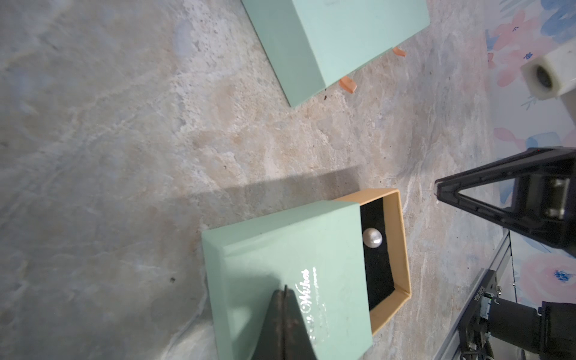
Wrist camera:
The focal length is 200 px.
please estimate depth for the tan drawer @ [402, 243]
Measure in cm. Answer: approximately 17.2 cm
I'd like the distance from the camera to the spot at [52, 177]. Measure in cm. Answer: approximately 7.8 cm
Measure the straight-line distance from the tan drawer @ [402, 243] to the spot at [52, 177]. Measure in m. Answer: approximately 0.219 m
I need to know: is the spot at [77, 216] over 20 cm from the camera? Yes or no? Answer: no
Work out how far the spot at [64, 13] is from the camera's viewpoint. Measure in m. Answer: approximately 0.082 m
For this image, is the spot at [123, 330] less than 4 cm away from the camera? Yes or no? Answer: no
